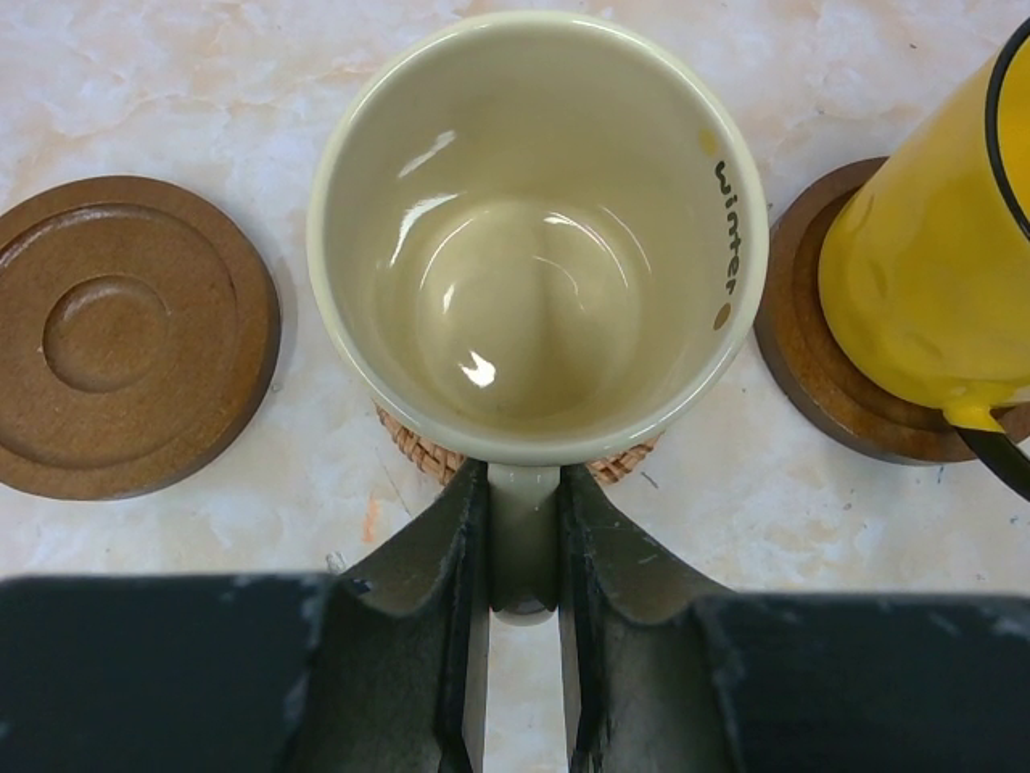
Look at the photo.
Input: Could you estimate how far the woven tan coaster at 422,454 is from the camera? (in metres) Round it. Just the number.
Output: 0.20
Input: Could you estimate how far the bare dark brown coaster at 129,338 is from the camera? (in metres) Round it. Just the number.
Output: 0.21
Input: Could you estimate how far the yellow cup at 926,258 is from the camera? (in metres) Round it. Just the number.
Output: 0.15
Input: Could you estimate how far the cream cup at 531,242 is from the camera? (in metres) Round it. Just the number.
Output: 0.14
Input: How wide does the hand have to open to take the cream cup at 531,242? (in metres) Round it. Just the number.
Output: 0.07
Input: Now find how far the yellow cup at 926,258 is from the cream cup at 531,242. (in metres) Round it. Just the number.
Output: 0.10
